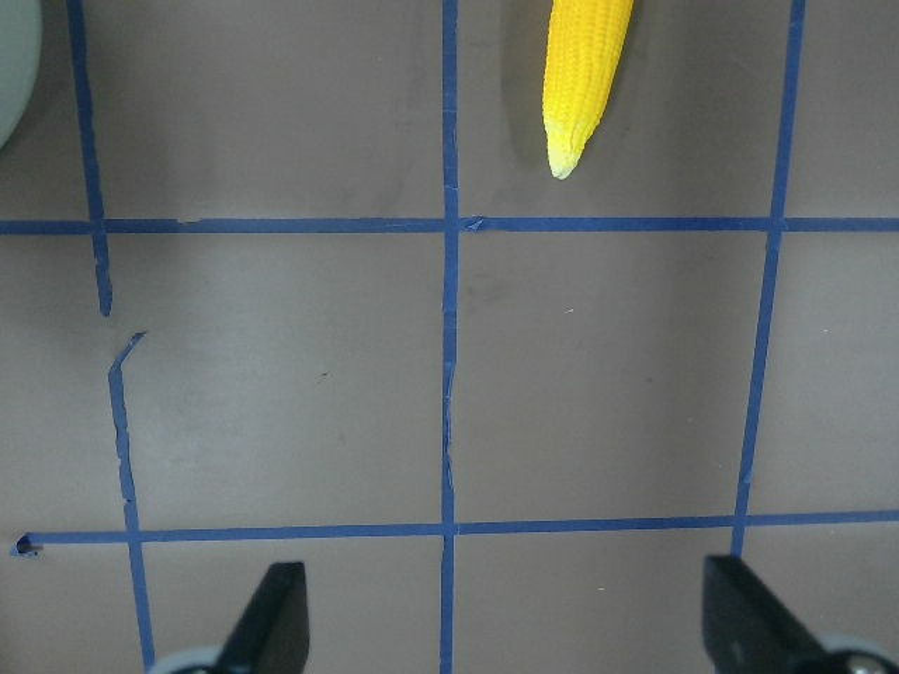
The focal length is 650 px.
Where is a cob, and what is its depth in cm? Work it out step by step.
Pixel: (587, 28)
Endpoints: (544, 81), (609, 92)
Size in the image = √((609 - 544)² + (92 - 81)²) = 66 px
Actual size ≈ 4.2 cm
Depth = focal length · actual size / size in the image = 650 · 4.2 / 66 = 41.4 cm
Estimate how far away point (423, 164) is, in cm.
45.6
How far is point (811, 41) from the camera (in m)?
0.450
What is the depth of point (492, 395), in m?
0.500
